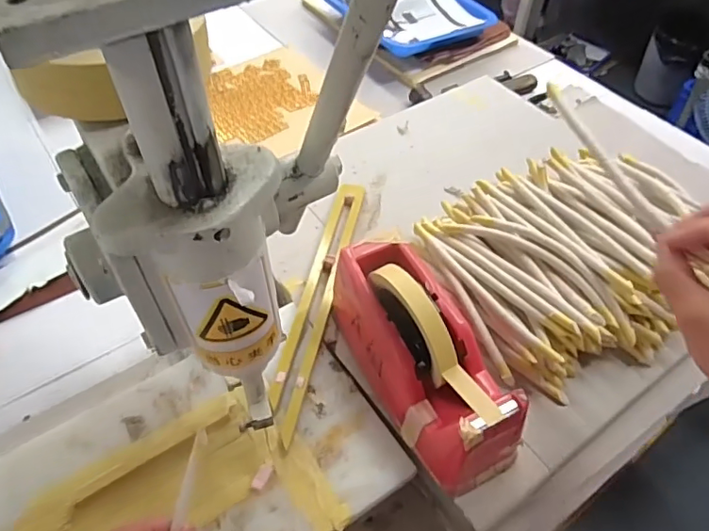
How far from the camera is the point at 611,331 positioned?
1.499 ft

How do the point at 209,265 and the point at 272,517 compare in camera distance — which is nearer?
the point at 209,265

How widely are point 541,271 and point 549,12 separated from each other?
1873 mm

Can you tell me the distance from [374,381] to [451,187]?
0.27 metres

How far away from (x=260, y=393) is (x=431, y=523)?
192mm

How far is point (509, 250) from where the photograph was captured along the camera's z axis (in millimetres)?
508

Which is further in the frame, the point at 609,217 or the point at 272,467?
the point at 609,217

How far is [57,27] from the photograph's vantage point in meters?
0.16

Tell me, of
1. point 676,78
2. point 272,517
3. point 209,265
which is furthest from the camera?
point 676,78

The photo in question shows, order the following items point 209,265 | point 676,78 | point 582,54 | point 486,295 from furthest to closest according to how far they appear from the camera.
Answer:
point 582,54 → point 676,78 → point 486,295 → point 209,265

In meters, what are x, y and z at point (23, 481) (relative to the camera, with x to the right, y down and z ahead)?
(-0.260, 0.170, 0.421)

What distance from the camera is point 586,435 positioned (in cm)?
45.3

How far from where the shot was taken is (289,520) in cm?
40.7

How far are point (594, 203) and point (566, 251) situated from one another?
7.9 cm

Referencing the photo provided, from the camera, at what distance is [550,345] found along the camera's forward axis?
0.46m

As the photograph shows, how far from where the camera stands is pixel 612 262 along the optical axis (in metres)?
0.47

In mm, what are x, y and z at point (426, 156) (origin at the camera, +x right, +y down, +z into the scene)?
(90, -136, 668)

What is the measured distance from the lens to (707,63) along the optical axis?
4.533 ft

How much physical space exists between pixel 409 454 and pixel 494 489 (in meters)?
0.07

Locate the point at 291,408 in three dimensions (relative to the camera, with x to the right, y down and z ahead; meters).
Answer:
(-0.053, 0.121, 0.453)

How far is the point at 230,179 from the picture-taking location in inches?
9.83

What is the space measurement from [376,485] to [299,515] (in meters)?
0.06

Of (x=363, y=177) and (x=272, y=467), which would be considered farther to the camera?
(x=363, y=177)
